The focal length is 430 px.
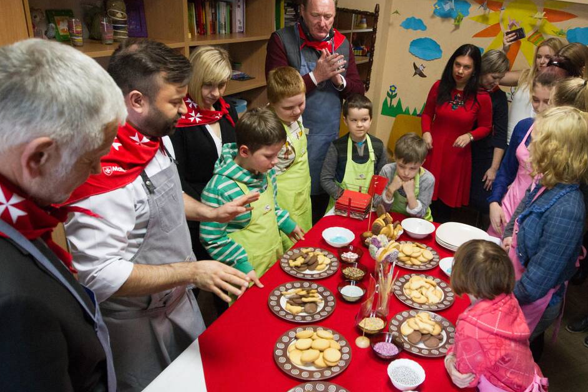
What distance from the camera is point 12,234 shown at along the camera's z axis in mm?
763

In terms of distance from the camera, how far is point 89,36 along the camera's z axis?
2.91m

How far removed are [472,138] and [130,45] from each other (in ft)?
8.25

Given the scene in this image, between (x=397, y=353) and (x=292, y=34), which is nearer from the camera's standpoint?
(x=397, y=353)

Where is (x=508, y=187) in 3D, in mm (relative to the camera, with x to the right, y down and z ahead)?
(1257, -49, 2460)

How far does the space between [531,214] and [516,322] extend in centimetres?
55

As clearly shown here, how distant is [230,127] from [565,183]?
1.63 m

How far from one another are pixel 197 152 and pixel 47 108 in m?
1.45

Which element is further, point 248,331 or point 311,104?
point 311,104

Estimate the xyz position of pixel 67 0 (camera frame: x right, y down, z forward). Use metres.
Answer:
(-1.44, -1.25, 2.76)

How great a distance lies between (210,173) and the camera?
89.4 inches

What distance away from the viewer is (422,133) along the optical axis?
337cm

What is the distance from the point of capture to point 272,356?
1407 millimetres

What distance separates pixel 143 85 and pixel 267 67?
1.64 metres

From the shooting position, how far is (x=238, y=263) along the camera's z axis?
1.87m

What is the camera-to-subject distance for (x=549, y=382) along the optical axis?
2.42m

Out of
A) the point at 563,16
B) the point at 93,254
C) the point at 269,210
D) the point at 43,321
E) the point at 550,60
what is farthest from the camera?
the point at 563,16

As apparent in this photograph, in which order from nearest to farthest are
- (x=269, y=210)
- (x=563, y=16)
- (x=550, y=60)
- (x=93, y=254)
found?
1. (x=93, y=254)
2. (x=269, y=210)
3. (x=550, y=60)
4. (x=563, y=16)

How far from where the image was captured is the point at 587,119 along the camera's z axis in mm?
1695

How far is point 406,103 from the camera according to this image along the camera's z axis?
5.05 metres

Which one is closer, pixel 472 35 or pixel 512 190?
pixel 512 190

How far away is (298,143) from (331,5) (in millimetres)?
995

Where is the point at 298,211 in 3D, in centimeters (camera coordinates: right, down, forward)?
(3, 10, 261)
